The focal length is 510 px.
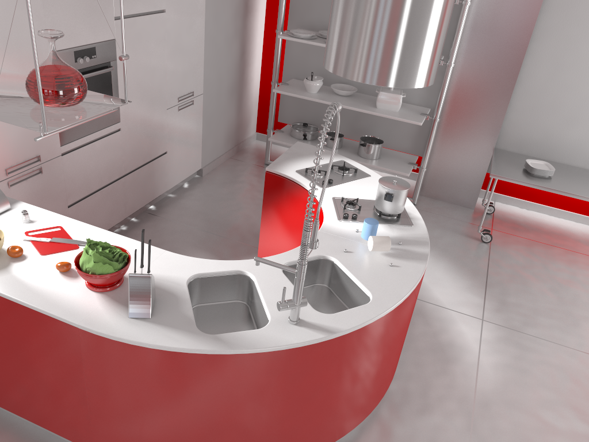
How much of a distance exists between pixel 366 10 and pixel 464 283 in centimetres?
243

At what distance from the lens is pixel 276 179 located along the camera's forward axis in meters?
3.48

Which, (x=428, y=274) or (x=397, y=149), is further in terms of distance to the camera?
(x=397, y=149)

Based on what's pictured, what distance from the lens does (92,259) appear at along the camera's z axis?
82.2 inches

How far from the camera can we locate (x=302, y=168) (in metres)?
3.54

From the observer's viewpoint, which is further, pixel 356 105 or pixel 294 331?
pixel 356 105

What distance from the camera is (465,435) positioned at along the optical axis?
2826 mm

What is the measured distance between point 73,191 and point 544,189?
3.70 m

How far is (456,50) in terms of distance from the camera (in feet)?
14.7

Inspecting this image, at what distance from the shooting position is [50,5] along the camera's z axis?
9.59 feet

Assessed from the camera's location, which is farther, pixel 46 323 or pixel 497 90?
pixel 497 90

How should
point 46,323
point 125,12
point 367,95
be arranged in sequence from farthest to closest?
point 367,95
point 125,12
point 46,323

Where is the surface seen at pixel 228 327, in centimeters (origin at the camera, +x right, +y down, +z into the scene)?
(-30, 49, 234)

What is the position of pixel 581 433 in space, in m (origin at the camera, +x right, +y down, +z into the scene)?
(1.65, 1.22, 2.93)

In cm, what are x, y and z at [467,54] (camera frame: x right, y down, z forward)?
(159, -153, 469)

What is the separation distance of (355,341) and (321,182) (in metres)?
1.38

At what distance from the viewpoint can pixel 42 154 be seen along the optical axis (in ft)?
10.4

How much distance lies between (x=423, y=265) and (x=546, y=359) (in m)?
1.48

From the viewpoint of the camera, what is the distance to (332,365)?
2219mm

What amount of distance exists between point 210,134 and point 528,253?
3251mm

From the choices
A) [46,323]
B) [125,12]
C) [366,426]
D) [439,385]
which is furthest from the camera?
[125,12]

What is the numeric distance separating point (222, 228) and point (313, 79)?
175cm

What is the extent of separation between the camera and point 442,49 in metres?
2.74
